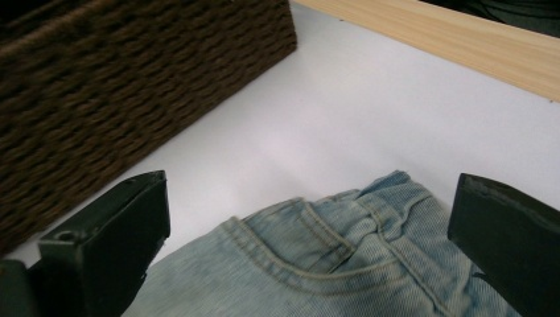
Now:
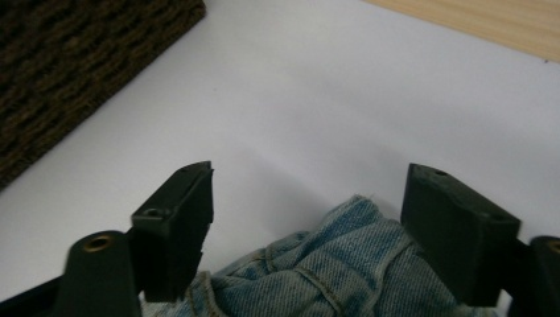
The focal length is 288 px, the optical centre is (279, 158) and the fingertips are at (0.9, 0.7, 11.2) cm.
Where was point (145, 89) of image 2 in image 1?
[251, 95]
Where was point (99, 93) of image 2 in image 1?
[222, 95]
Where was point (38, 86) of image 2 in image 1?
[192, 86]
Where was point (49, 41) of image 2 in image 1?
[207, 59]
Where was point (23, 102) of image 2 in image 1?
[183, 95]
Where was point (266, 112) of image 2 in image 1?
[335, 118]
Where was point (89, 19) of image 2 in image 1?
[230, 47]
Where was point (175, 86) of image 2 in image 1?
[272, 95]
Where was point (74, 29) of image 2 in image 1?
[221, 53]
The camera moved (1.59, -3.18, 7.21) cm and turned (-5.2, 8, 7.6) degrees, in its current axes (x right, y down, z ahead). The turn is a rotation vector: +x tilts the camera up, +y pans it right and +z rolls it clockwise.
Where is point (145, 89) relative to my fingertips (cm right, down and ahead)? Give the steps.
Same point in image 1: (251, 95)
Lens distortion: small
Without the rotation = (251, 95) rotated by (5.2, -8, -7.6) degrees = (198, 72)
Parallax in x = 198 - 145 = 53 px
Pixels from centre = 198 - 279 = -81 px
Depth = (focal length * move right - pixels from centre * move ahead) / parallax = (288 * 1.59 - (-81) * 7.21) / 53 = (457.92 - (-584.01)) / 53 = 1041.93 / 53 = 19.7 cm
Right of the camera = (x - centre x) * depth / focal length = (145 - 279) * 19.7 / 288 = -9.2 cm
Down from the camera = (y - centre y) * depth / focal length = (89 - 158) * 19.7 / 288 = -4.7 cm
From the fingertips = (right, down, depth) - fingertips = (-9.2, -4.7, 19.7) - (0.9, 0.7, 11.2) = (-10.1, -5.4, 8.5) cm
Between the fingers? no
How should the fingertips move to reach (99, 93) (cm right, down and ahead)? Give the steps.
Same point in image 1: (222, 95)
Lens distortion: small
Without the rotation = (222, 95) rotated by (5.2, -8, -7.6) degrees = (167, 75)
Parallax in x = 167 - 99 = 68 px
Pixels from centre = 167 - 279 = -112 px
Depth = (focal length * move right - pixels from centre * move ahead) / parallax = (288 * 1.59 - (-112) * 7.21) / 68 = (457.92 - (-807.52)) / 68 = 1265.44 / 68 = 18.6 cm
Right of the camera = (x - centre x) * depth / focal length = (99 - 279) * 18.6 / 288 = -11.6 cm
Down from the camera = (y - centre y) * depth / focal length = (93 - 158) * 18.6 / 288 = -4.2 cm
From the fingertips = (right, down, depth) - fingertips = (-11.6, -4.2, 18.6) - (0.9, 0.7, 11.2) = (-12.5, -4.9, 7.4) cm
Between the fingers? no
